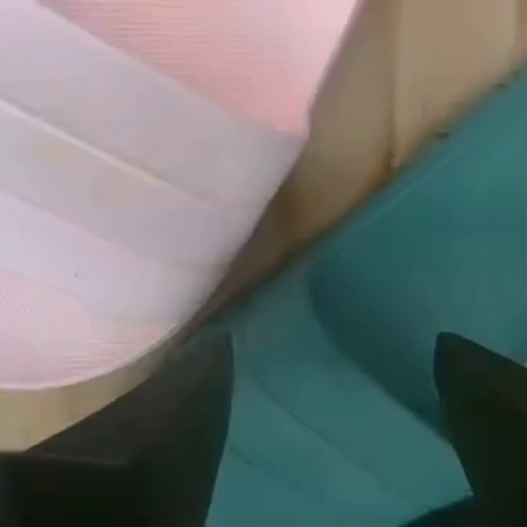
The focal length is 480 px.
[request] Tell me whether the pink slide at x=51, y=192 needs to go down or up in the image to reach the teal slide at x=476, y=278. Answer in JSON.
[reply] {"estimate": "down"}
[request] Which way, left or right, should the pink slide at x=51, y=192 be dragged across the image to reach the teal slide at x=476, y=278? Answer in JSON.
[reply] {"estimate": "right"}
[request] Would a 110 mm advance of the gripper push its fingertips past the spot where they're even with the teal slide at x=476, y=278? Answer in JSON.
[reply] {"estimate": true}
[request] Seen from the camera, does the pink slide at x=51, y=192 have to move closer or farther to get over to the teal slide at x=476, y=278? Answer in JSON.
[reply] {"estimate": "farther"}
